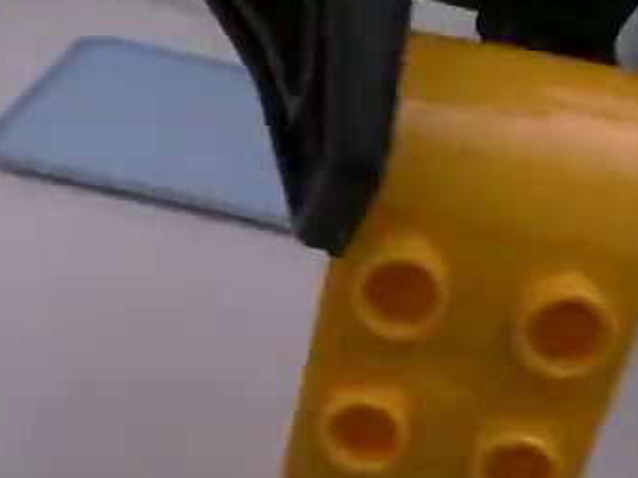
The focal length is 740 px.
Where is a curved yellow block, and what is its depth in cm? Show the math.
Position in the image: (462, 368)
Edge pixels: (341, 254), (635, 338)
Span in the image = √((635 − 341)² + (338 − 254)²) = 306 px
True span ≈ 2.9 cm
Depth = focal length × true span ÷ span in the image = 740 × 2.9 ÷ 306 = 7.0 cm
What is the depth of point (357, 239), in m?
0.069
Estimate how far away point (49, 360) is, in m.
0.371
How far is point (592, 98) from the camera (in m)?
0.070
